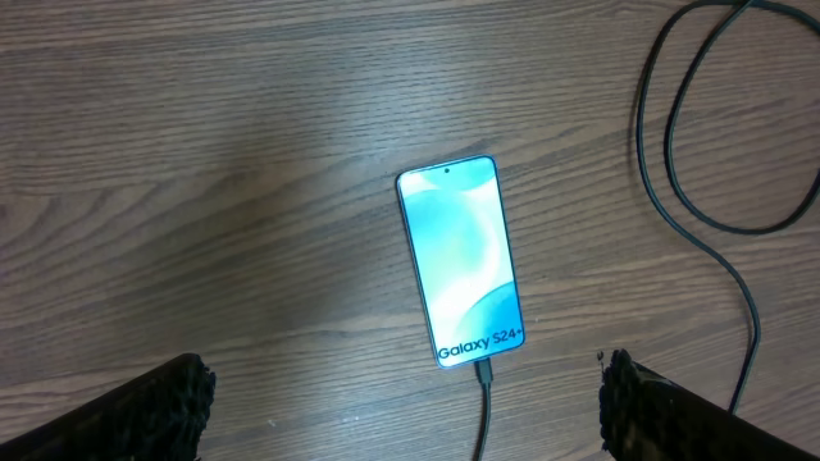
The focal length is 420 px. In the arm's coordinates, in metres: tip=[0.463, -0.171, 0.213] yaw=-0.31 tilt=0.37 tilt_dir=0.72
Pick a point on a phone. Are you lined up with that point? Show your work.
Phone: pixel (449, 191)
Where the gripper would land: (350, 236)
Error right in the image ~ 0.071 m
Error up in the image ~ 0.033 m
Image right, in the arm's axes = (cos(yaw), sin(yaw)) = (cos(-0.31), sin(-0.31)) = (0.952, -0.305)
Image up, in the arm's axes = (-sin(yaw), cos(yaw)) = (0.305, 0.952)
Move = error right * image right + error up * image up = 0.071 * (0.952, -0.305) + 0.033 * (0.305, 0.952) = (0.078, 0.010) m
New position = tip + move = (0.463, -0.171) + (0.078, 0.010) = (0.541, -0.161) m
Length of the move = sqrt(0.078**2 + 0.010**2) = 0.079 m
Lined up (within 0.02 m)? 0.079 >= 0.02, so no
